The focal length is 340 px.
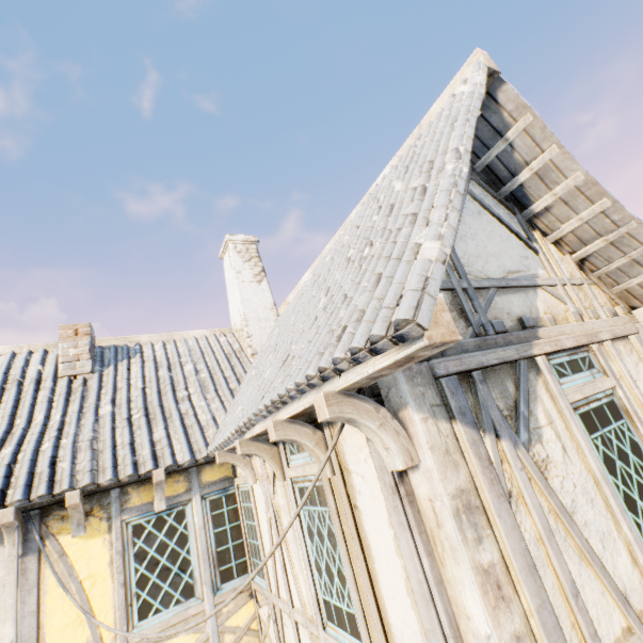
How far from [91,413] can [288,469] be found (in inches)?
156

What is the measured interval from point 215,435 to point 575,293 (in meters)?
5.37

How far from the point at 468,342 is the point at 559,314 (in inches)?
67.3

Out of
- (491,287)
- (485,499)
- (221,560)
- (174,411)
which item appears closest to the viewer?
(485,499)

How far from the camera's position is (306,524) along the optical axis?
3.48 meters

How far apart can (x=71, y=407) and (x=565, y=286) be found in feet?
24.8

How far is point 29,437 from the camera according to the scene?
503 cm

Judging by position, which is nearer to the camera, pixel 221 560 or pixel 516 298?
pixel 516 298

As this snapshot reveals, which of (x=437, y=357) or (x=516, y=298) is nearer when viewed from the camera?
(x=437, y=357)

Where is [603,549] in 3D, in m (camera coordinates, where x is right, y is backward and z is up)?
(1.95, -2.43, -1.58)

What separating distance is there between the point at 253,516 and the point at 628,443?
4.57 m

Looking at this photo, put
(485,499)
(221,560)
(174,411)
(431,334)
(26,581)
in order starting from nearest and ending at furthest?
1. (431,334)
2. (485,499)
3. (26,581)
4. (221,560)
5. (174,411)

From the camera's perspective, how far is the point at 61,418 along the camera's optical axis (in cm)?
544

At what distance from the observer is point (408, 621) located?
7.38ft

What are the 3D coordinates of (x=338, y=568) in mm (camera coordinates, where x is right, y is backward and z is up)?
(146, -2987, -2129)

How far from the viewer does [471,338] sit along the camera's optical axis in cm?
286

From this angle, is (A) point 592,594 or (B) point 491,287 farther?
(B) point 491,287

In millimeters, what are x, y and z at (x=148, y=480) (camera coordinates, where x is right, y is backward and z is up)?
(-2631, -5210, -2416)

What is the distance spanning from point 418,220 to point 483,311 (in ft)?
4.46

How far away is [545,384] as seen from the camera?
2.94 m

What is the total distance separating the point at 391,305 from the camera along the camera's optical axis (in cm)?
171

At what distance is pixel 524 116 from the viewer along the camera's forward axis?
148 inches

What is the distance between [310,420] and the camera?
3.13 meters
